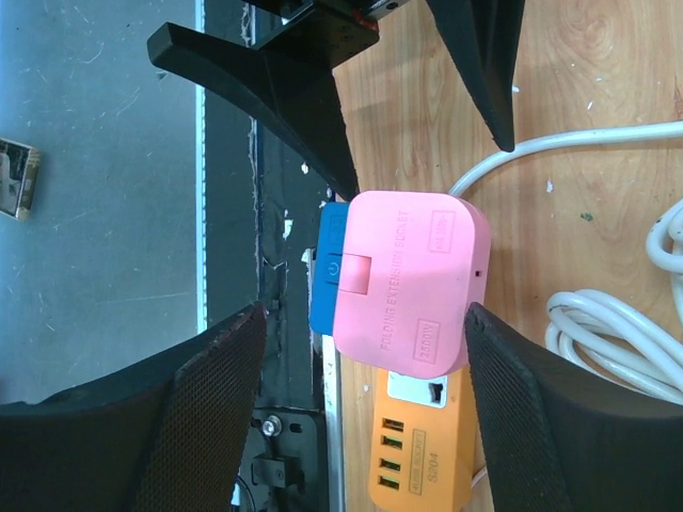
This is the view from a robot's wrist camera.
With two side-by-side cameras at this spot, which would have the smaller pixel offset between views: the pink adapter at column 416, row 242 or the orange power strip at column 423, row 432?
The orange power strip.

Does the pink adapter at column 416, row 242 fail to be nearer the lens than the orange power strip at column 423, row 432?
No.

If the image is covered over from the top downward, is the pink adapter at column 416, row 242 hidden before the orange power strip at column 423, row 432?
Yes.

